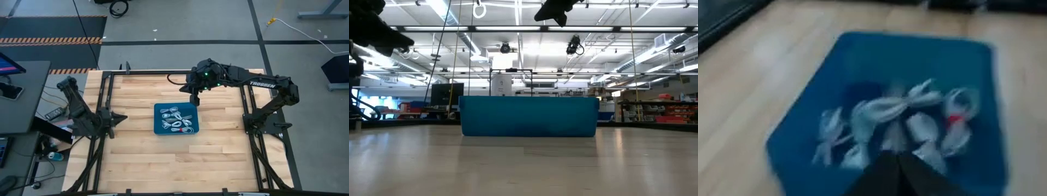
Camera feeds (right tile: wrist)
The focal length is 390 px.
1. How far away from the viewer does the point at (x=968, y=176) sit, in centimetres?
Approximately 37.6 centimetres.
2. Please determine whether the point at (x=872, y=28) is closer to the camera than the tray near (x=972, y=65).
No.
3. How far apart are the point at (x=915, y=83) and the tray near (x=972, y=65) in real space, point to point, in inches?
Approximately 2.7 inches.
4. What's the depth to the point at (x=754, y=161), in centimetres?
Approximately 40.3 centimetres.
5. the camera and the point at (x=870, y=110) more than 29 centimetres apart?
Yes.
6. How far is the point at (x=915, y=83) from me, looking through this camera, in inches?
Approximately 18.4 inches.
